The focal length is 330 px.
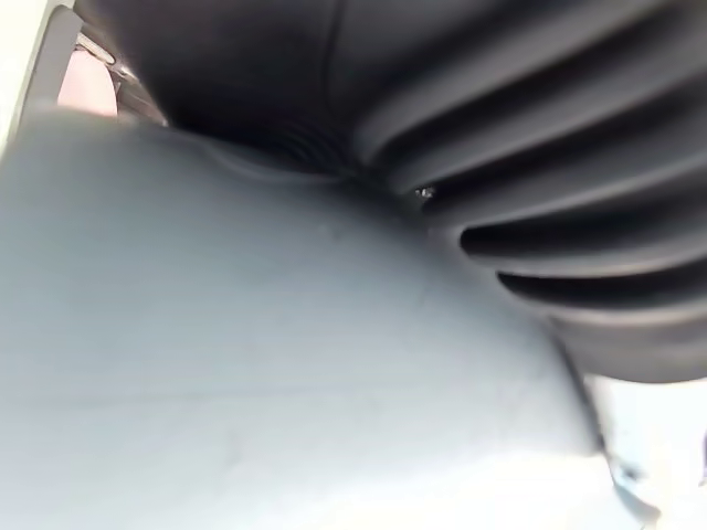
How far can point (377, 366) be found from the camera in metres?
0.078

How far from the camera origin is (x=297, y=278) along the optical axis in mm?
64

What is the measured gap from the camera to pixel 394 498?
0.076m

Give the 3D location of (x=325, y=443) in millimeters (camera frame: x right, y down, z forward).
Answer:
(-9, 37, 73)

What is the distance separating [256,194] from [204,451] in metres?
0.050

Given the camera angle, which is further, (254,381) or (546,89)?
(254,381)

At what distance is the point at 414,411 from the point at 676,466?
7.7 cm

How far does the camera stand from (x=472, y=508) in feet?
0.262

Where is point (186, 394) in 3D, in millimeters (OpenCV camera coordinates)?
(-33, 22, 61)

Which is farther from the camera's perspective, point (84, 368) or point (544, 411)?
point (544, 411)

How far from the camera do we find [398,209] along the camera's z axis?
0.245 feet

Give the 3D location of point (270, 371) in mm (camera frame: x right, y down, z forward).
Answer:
(-19, 19, 67)

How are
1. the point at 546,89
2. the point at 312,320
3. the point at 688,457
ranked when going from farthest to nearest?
the point at 688,457, the point at 312,320, the point at 546,89

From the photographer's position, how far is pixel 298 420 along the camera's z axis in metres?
0.071

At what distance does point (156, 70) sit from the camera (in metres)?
0.058

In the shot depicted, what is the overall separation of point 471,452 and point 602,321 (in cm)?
4.3

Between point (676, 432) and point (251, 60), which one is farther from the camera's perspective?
point (676, 432)

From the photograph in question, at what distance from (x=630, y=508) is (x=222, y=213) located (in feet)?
0.530

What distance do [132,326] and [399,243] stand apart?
5.1cm

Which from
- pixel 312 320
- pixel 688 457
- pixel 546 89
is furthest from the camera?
pixel 688 457

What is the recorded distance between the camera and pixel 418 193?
0.242ft

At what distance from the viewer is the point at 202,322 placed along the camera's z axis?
0.188 feet
